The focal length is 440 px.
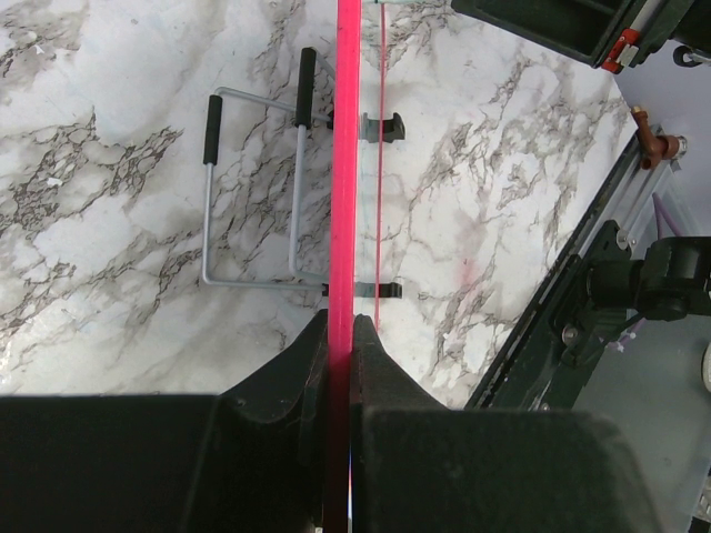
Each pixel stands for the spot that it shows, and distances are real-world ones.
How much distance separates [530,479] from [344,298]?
0.251 ft

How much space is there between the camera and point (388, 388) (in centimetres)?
8.6

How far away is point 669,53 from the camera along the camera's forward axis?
59.7 cm

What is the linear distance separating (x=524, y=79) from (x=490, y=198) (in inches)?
6.57

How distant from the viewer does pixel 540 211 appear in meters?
0.54

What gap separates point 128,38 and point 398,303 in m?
0.31

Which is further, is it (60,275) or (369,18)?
(369,18)

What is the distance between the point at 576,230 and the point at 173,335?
50.7 centimetres

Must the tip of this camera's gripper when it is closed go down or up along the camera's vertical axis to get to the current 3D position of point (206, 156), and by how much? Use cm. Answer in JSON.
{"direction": "up", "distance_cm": 10.7}

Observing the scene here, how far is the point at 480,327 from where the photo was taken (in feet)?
1.57

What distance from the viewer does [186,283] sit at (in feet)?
1.06

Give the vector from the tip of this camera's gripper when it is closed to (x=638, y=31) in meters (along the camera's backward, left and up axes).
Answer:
(-0.060, -0.143, 0.136)

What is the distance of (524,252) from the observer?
1.709ft

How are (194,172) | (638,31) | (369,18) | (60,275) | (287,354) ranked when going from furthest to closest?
1. (369,18)
2. (194,172)
3. (60,275)
4. (638,31)
5. (287,354)

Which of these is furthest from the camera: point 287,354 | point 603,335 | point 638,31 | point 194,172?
point 603,335

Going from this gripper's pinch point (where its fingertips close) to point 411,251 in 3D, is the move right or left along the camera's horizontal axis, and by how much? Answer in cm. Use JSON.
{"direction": "right", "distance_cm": 5.9}

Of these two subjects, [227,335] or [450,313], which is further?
[450,313]

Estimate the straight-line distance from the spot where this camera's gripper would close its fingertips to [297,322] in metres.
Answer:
0.23

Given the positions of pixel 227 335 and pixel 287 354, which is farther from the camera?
pixel 227 335

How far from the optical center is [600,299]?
1.792 feet

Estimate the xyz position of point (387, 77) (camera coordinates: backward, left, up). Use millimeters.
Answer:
(-425, -28, 191)

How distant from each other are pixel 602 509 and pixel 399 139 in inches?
16.02

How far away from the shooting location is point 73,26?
11.46 inches

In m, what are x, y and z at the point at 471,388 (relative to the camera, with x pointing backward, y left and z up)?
(-0.469, -0.122, -0.126)

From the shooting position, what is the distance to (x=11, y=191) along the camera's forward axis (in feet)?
0.89

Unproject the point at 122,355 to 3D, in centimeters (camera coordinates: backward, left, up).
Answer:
(-30.1, 16.4, -5.9)

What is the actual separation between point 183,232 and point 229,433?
0.32 m
